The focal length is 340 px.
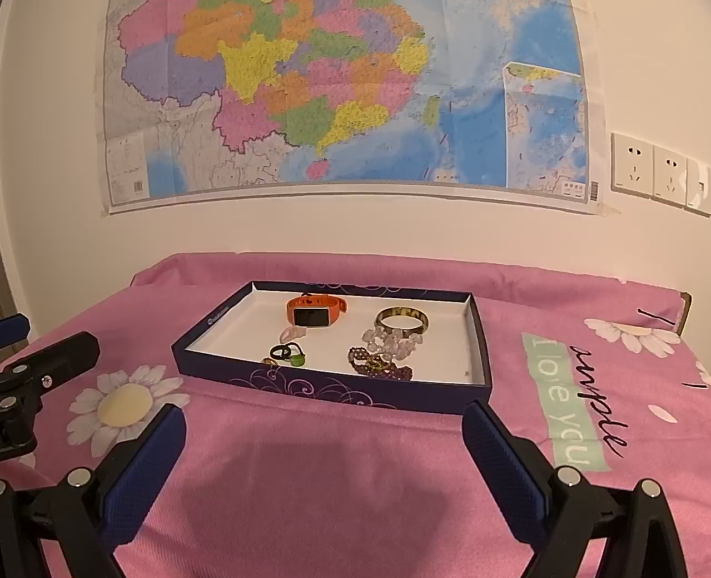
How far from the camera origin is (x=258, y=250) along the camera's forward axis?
0.564 metres

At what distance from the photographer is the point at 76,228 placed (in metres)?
0.659

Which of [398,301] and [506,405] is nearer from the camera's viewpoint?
[506,405]

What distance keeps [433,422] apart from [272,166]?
1.441 feet

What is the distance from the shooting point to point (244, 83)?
0.459 metres

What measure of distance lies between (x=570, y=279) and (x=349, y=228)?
353 millimetres

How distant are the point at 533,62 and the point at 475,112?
13.1 cm

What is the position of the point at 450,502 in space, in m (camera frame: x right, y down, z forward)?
(0.064, 0.134, 0.180)

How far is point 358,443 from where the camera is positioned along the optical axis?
23.3 centimetres

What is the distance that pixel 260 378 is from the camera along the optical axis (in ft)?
0.934

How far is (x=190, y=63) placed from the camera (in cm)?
45.8

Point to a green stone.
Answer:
(296,358)

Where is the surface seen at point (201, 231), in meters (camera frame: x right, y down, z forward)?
(-0.281, -0.110, 0.577)

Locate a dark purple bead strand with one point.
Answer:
(378,363)

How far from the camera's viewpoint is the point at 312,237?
0.536 m

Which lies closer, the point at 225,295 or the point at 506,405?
the point at 506,405

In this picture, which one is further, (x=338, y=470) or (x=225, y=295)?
(x=225, y=295)

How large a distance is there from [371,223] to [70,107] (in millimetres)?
805

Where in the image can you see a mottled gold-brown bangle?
(401, 320)

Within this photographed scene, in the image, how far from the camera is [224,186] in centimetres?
53.6
